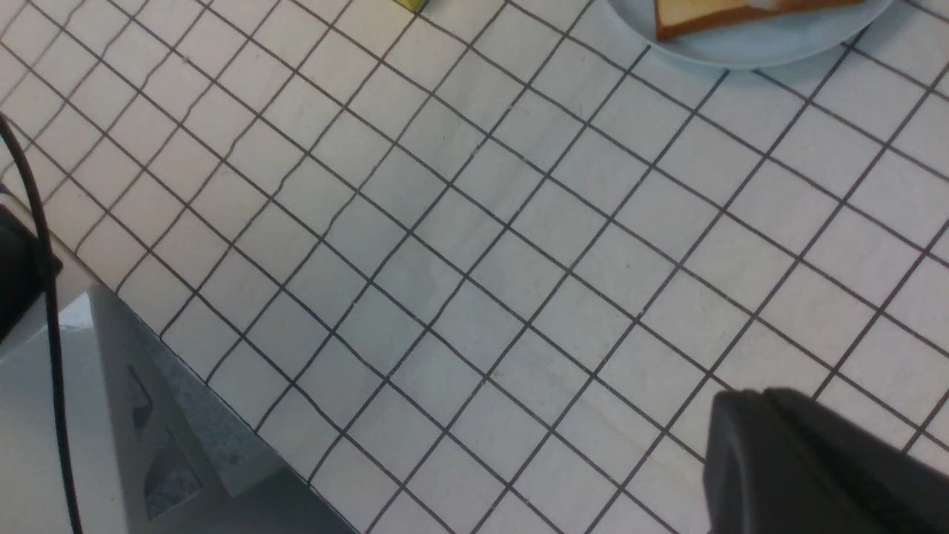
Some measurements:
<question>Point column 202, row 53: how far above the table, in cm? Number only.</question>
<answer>0.0</answer>
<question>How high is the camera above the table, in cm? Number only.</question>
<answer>39.2</answer>
